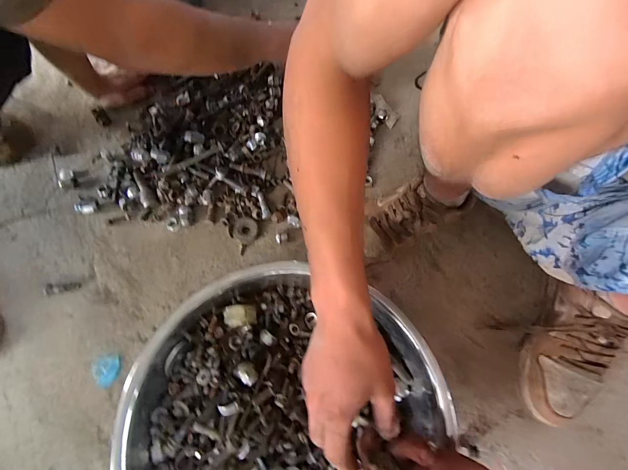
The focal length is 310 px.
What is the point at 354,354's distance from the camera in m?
0.265

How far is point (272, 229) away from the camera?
534 mm

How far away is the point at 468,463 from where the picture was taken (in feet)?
0.915

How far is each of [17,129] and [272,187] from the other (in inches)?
18.55

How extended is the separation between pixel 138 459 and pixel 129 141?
509 millimetres

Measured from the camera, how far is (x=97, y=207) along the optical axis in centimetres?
53.8

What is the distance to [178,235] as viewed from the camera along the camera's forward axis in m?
0.524

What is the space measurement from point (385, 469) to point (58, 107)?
834 millimetres

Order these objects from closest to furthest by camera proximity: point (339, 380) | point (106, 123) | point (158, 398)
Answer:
point (339, 380)
point (158, 398)
point (106, 123)

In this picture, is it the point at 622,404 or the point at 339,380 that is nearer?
the point at 339,380

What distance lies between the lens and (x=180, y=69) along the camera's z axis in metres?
0.367

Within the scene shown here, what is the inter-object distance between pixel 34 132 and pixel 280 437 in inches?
26.58

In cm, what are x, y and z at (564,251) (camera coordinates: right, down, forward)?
(31.1, 2.0, 38.8)

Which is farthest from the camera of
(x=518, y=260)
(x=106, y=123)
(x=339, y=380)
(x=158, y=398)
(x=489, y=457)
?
(x=106, y=123)

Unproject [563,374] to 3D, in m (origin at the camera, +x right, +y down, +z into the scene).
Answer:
(0.332, 0.185, 0.416)

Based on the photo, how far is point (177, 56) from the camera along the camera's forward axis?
1.132 feet

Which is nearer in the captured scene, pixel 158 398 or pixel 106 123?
pixel 158 398

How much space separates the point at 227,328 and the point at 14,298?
0.366m

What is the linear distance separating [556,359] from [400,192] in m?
0.306

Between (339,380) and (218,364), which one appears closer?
(339,380)

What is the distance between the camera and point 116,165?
22.16 inches

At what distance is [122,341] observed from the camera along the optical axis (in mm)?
466

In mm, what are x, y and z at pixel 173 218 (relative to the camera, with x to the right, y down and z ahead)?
(-240, -28, 534)
